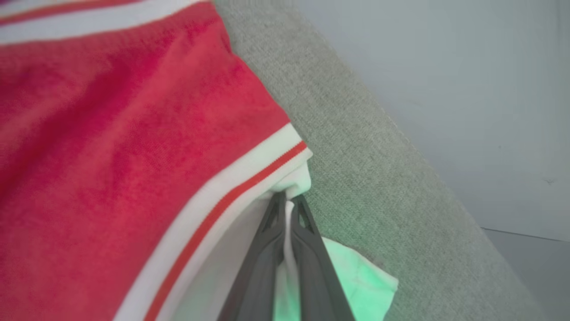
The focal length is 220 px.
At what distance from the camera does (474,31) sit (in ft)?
0.45

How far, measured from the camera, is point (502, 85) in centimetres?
15.2

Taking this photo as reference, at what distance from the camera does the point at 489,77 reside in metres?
0.15

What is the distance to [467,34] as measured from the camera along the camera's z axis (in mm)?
142

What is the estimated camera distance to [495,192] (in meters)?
0.24

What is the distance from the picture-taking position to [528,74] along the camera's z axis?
0.446ft
